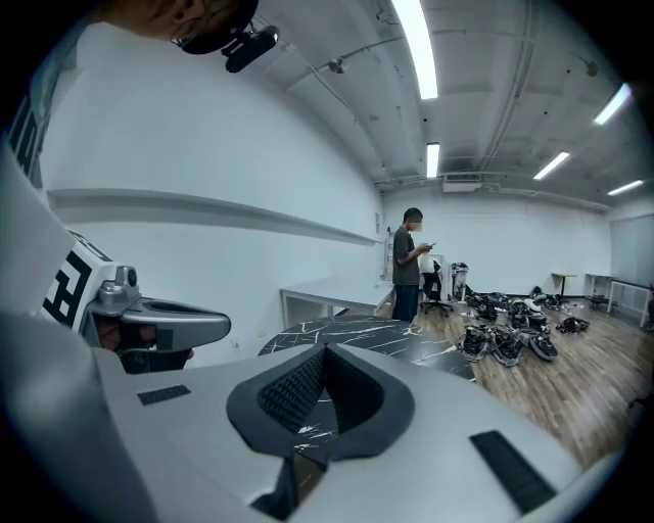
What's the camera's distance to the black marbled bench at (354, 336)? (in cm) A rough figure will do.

66 centimeters

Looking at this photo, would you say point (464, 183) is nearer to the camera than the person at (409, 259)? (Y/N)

N

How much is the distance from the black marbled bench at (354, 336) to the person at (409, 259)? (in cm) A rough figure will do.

104 centimeters

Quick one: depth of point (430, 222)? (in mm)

3786 millimeters

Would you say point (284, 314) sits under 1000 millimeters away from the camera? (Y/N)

N

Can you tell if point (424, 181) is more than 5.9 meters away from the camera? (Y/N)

N

